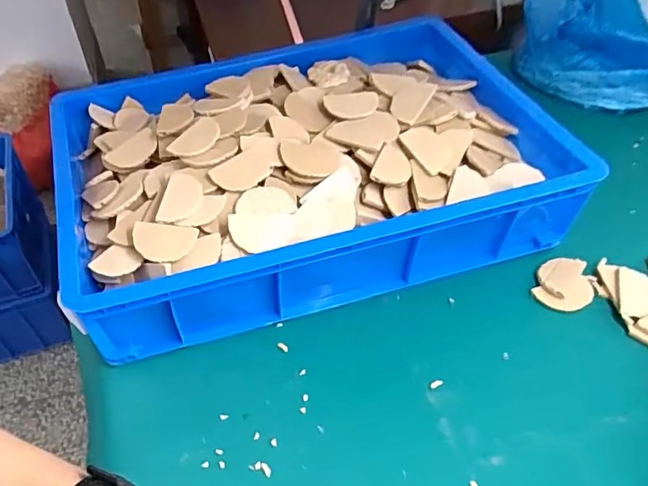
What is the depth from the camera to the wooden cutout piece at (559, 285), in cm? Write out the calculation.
Opposite edges: (531, 290), (595, 290)
Actual size across the view ≈ 7.8 cm
Apparent size = 595 − 531 = 64 px
Focal length ≈ 520 px
Distance from the camera = focal length × actual size / apparent size = 520 × 7.8 / 64 = 63.4 cm
